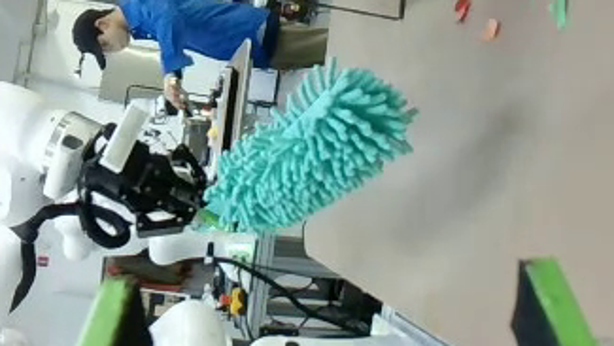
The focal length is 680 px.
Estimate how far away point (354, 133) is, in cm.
59.0
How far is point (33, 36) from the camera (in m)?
5.603
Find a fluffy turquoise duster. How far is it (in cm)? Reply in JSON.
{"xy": [344, 121], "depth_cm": 58.7}
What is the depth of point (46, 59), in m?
5.661
